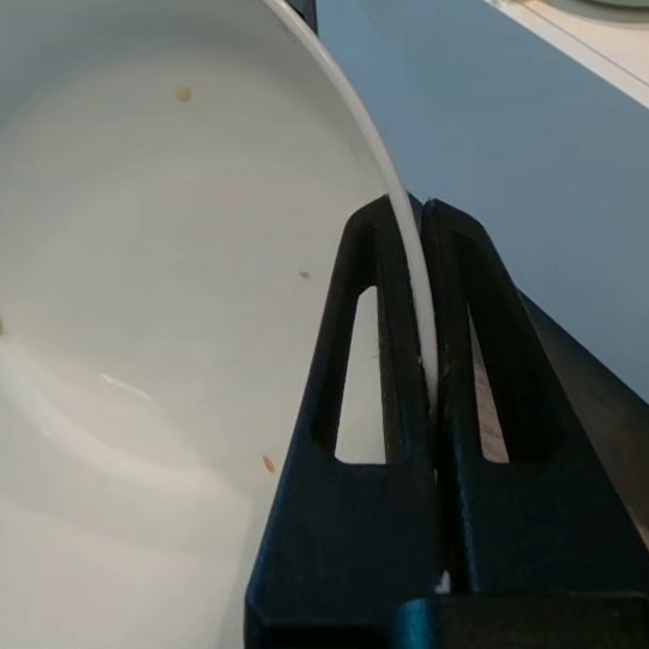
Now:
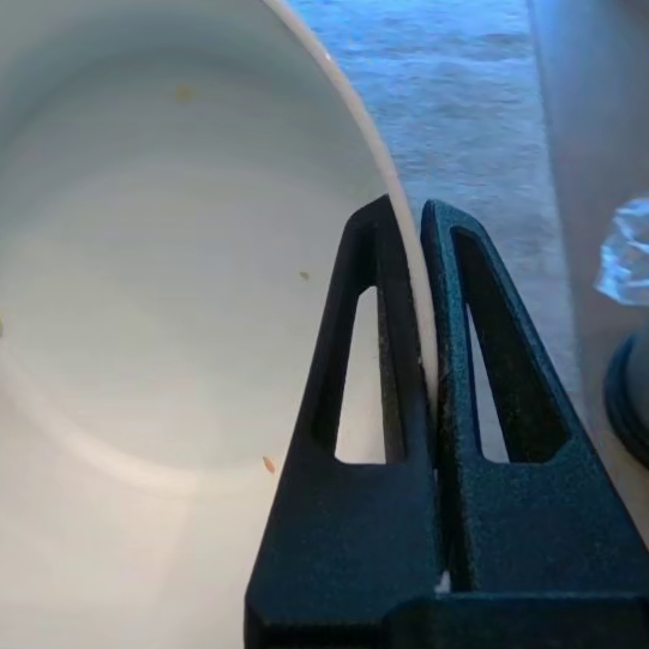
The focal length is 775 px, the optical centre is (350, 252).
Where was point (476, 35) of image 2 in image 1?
hidden
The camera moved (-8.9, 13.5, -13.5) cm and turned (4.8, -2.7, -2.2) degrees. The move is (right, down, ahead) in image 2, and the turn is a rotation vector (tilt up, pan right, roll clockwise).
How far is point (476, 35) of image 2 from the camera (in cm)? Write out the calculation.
Match in image 1: hidden, so can't triangulate
Estimated depth ≈ 140.5 cm
